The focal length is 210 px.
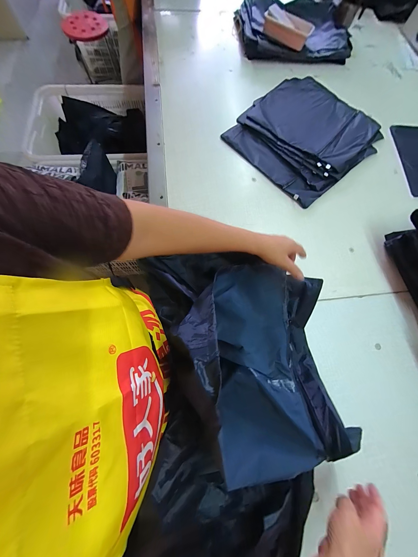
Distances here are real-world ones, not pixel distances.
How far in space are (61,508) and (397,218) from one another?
0.824 metres

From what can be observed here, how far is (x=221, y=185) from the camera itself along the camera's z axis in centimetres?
59.7

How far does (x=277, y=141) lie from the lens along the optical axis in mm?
640

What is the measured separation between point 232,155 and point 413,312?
0.630 meters

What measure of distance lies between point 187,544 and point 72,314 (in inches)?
16.37

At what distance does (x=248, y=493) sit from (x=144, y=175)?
1.220 metres

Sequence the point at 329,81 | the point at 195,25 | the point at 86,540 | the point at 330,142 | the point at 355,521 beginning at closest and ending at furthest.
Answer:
the point at 86,540 → the point at 355,521 → the point at 330,142 → the point at 329,81 → the point at 195,25

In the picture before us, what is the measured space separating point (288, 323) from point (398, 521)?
0.414m

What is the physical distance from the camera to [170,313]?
1.538 feet

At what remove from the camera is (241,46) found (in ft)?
2.514

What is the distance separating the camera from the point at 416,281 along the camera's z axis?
1.571 ft

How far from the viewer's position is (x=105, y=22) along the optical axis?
128.7cm

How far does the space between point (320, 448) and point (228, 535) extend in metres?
0.203

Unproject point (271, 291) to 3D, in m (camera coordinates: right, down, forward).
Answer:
(0.138, 0.028, 0.458)

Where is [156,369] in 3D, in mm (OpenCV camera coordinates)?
(-69, 120, 276)

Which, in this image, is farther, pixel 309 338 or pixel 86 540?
pixel 309 338

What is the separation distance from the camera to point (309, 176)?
0.603 meters

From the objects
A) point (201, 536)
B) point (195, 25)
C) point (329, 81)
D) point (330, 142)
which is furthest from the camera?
point (195, 25)

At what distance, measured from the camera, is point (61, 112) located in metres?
1.240

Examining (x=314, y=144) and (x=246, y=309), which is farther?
(x=314, y=144)

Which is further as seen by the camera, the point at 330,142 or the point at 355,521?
the point at 330,142

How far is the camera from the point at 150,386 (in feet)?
0.844

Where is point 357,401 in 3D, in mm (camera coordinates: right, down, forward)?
(316, 261, 442)
